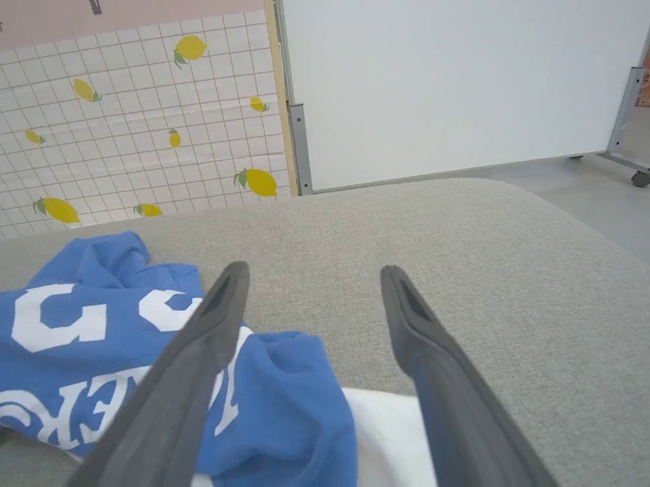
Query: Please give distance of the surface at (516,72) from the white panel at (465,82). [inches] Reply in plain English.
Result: Between the surface at (516,72) and the white panel at (465,82), the distance is 6.3 inches.
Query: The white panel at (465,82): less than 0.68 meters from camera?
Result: no
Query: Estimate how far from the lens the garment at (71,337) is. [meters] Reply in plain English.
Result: From the viewpoint of this photo, the garment at (71,337) is 0.179 meters away.
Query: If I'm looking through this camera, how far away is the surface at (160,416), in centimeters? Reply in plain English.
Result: In camera coordinates, the surface at (160,416) has a depth of 6.0 centimeters.
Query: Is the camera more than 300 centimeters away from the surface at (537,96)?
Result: no
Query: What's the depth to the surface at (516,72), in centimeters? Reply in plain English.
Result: Seen from the camera, the surface at (516,72) lies at a depth of 105.1 centimeters.
